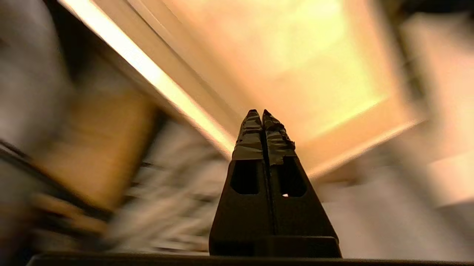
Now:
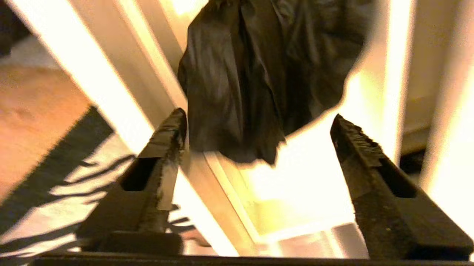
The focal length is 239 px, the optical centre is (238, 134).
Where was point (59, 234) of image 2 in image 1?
[158, 234]
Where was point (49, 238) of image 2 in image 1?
[152, 239]
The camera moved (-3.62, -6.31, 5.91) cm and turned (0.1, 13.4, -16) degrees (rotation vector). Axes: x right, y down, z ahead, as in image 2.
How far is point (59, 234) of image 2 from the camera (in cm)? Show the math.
Same point in image 1: (158, 234)
Lens distortion: small
Corrected for the turn = (158, 234) rotated by (-0.1, -13.4, 16) degrees = (60, 210)
Disparity in y = 210 − 234 = -24 px
Pixels from centre = 210 − 134 = 76 px
Depth = (focal length × move down − pixels from centre × move ahead) / disparity = (239 × (-6.31) − 76 × 5.91) / (-24) = (-1508.09 − 449.16) / (-24) = -1957.25 / (-24) = 81.6 cm
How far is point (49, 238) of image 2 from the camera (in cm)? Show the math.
Same point in image 1: (152, 239)
Lens distortion: small
Corrected for the turn = (152, 239) rotated by (-0.1, -13.4, 16) degrees = (51, 214)
Disparity in y = 214 − 238 = -24 px
Pixels from centre = 214 − 134 = 80 px
Depth = (focal length × move down − pixels from centre × move ahead) / disparity = (239 × (-6.31) − 80 × 5.91) / (-24) = (-1508.09 − 472.8) / (-24) = -1980.89 / (-24) = 82.5 cm
